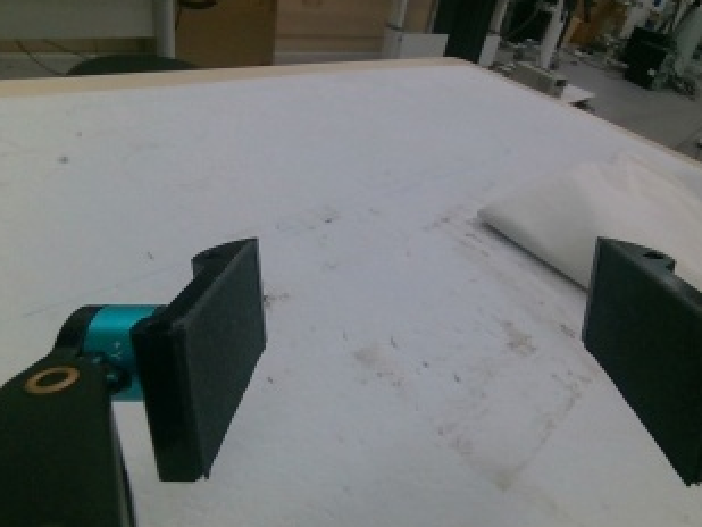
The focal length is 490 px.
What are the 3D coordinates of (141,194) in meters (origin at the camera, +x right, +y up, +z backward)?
(-0.110, 0.037, -0.268)

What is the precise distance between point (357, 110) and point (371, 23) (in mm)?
2635

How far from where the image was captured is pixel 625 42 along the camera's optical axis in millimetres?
3708

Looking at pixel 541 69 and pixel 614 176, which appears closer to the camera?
pixel 614 176

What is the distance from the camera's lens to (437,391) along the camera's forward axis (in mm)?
193

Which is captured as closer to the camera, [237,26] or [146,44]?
[146,44]

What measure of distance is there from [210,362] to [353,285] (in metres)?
0.161

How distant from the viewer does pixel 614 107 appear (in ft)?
9.881

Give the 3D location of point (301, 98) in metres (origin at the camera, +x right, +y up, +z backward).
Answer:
(-0.042, 0.142, -0.429)

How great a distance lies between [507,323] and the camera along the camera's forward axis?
9.20 inches

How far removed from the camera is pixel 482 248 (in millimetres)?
285

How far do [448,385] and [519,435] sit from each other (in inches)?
1.27

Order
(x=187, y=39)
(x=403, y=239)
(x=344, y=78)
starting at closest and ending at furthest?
(x=403, y=239) → (x=344, y=78) → (x=187, y=39)

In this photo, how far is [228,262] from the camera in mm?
91

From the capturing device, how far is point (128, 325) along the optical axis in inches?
3.21

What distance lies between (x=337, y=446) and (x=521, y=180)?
28.4cm

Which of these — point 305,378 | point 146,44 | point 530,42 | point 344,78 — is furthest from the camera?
point 530,42

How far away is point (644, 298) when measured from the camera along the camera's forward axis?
8.4 centimetres

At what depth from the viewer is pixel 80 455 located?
5.4 centimetres

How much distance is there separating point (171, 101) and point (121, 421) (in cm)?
27.8

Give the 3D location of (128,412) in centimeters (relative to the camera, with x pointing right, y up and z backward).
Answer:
(-7.2, -4.8, -16.4)

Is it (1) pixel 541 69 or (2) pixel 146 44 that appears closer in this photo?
(2) pixel 146 44

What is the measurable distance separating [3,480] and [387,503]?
0.409 feet
